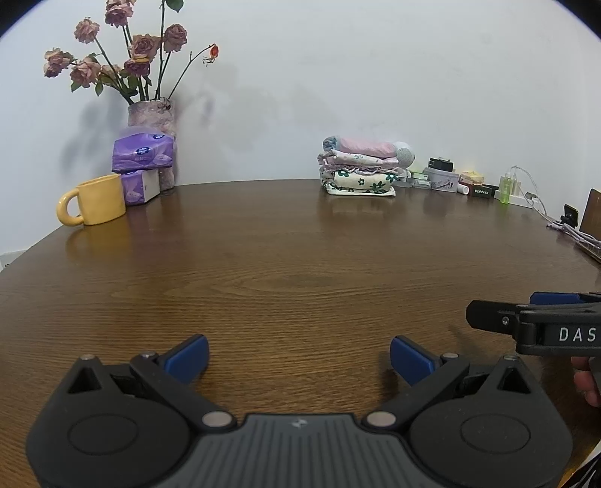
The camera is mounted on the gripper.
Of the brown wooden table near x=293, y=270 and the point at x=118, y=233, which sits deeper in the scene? the point at x=118, y=233
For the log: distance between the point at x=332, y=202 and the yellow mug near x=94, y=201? 44.0 centimetres
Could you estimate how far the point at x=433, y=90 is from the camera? 67.6 centimetres
